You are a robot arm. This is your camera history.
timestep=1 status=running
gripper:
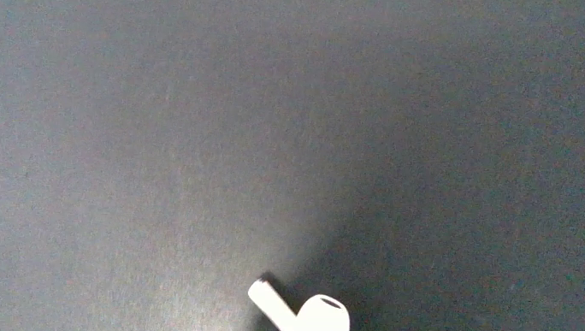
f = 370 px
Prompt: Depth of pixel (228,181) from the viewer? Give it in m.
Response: 0.119 m

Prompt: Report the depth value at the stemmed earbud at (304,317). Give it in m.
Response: 0.110 m

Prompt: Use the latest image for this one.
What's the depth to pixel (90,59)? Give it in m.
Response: 0.136 m

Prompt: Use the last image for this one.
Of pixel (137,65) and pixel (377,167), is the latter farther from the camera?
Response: nope

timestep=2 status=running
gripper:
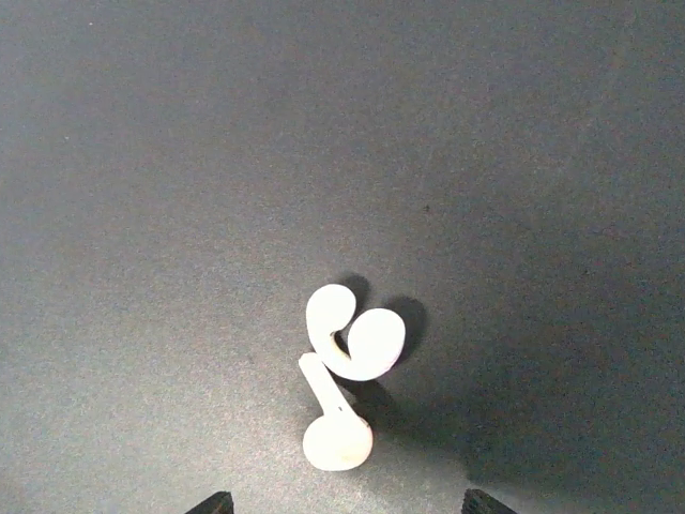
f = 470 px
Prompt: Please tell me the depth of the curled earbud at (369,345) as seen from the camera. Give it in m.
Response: 0.120 m

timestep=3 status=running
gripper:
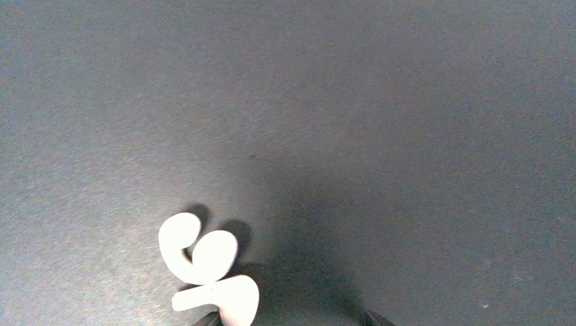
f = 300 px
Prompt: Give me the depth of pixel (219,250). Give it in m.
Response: 0.104 m

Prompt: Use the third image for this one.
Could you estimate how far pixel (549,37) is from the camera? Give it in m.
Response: 0.119 m

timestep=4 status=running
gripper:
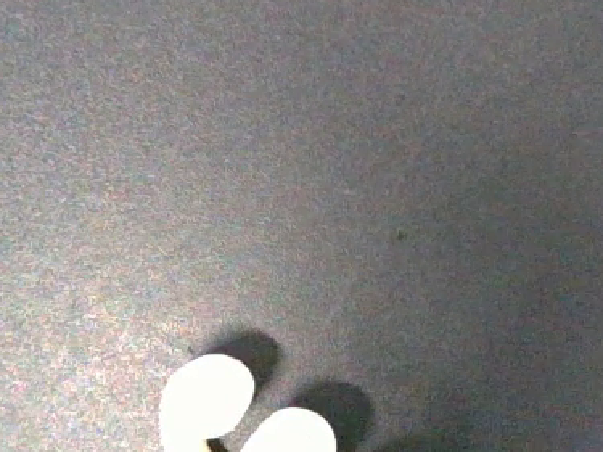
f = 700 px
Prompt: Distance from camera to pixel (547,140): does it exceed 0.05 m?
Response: yep

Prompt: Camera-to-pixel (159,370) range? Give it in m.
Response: 0.116 m

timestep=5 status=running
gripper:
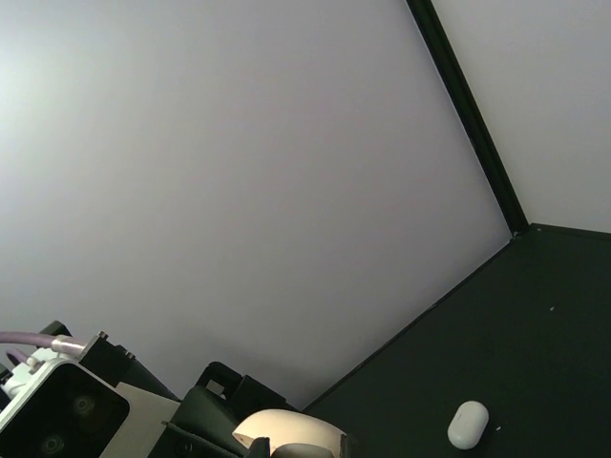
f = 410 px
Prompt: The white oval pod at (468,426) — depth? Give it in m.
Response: 0.527 m

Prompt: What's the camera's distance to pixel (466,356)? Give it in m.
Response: 0.658 m

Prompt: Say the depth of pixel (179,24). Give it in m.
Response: 0.653 m

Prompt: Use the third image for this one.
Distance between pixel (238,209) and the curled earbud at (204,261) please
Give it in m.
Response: 0.022 m

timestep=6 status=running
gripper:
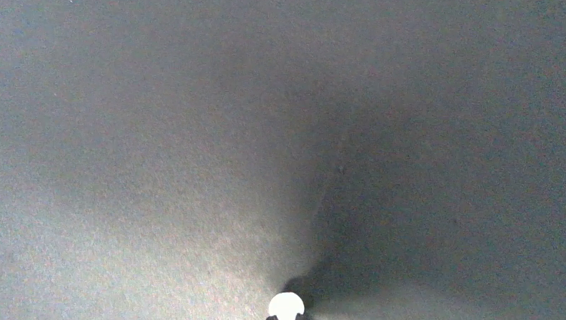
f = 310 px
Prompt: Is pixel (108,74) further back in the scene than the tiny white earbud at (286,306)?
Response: yep

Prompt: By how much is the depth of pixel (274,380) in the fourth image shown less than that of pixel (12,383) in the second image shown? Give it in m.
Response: 0.056 m

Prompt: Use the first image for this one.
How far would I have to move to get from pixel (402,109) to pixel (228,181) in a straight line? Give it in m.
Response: 0.057 m

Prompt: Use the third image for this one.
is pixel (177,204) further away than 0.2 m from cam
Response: nope

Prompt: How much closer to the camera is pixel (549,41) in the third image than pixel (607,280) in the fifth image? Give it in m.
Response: 0.521 m

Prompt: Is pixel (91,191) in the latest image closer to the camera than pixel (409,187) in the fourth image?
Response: nope

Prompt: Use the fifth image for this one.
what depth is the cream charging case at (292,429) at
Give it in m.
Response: 0.134 m

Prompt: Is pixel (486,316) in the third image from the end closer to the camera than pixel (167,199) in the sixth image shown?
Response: yep

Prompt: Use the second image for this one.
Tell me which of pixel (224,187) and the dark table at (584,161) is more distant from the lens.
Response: pixel (224,187)

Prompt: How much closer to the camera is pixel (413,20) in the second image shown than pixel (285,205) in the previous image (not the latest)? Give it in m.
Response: 0.615 m

